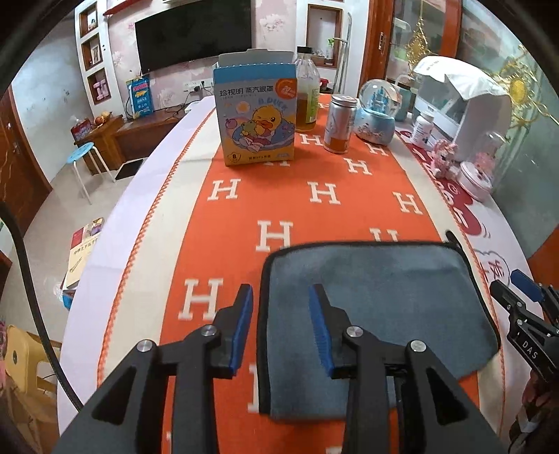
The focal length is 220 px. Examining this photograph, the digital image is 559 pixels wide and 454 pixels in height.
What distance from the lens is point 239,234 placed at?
0.27 m

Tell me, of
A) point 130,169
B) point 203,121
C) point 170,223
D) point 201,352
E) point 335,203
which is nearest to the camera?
point 201,352

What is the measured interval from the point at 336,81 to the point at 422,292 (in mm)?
1895

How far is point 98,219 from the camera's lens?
1268 mm

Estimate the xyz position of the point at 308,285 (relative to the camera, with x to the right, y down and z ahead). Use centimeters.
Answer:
(3.0, 4.8, 20.9)

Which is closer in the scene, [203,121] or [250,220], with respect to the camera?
[250,220]

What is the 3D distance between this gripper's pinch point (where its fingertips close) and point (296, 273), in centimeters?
8.7

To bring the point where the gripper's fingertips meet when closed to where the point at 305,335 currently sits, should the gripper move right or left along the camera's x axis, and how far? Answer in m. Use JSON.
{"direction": "right", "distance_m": 0.024}

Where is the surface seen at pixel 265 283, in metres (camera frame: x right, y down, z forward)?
(-0.012, 0.046, 0.205)

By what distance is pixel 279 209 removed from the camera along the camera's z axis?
11.55 inches

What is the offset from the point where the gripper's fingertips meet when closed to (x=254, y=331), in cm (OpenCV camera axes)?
(-2.3, 5.7, 6.3)

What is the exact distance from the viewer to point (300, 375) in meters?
0.15

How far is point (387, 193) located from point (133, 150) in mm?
2278

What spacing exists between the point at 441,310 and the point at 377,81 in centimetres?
45.1

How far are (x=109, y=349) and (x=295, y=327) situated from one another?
0.21 meters

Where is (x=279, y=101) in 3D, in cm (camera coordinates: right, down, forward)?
(0.2, -20.3, 27.5)

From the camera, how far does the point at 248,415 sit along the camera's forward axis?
14.1cm

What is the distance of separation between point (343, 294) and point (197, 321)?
151 millimetres

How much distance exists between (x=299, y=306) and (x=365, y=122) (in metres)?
0.42

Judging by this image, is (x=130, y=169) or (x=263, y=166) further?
(x=130, y=169)

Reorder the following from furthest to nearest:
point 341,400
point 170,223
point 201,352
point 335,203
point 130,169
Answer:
point 130,169 → point 335,203 → point 170,223 → point 341,400 → point 201,352

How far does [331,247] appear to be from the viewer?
24.1cm

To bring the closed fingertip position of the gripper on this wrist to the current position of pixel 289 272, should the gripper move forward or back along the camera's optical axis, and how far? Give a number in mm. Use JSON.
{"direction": "forward", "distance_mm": 85}

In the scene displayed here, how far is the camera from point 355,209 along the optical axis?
0.974 ft

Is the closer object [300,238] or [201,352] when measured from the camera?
[201,352]

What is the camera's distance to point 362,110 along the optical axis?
399 millimetres

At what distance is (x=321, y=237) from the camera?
0.26m
